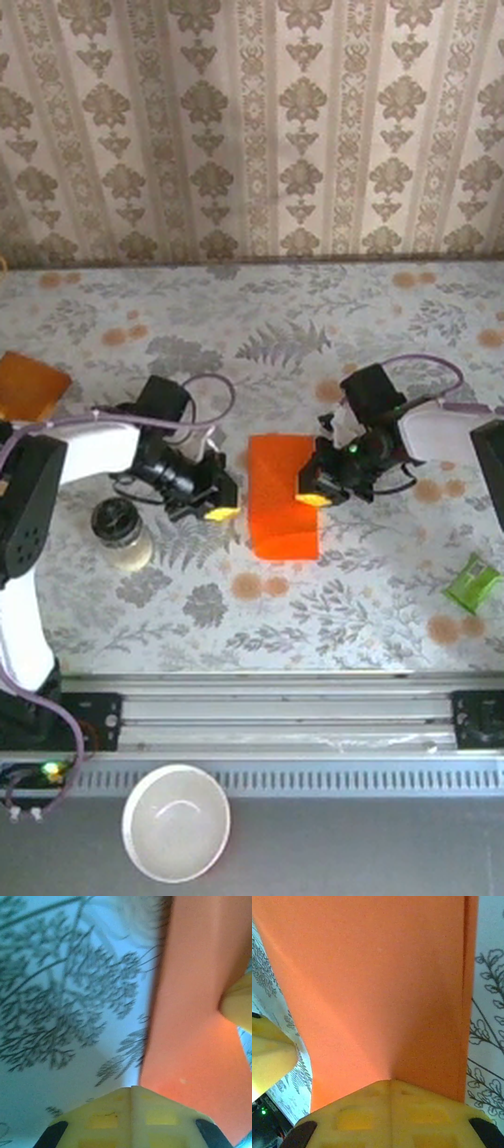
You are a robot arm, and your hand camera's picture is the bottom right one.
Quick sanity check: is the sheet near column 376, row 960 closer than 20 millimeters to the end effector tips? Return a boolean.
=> false
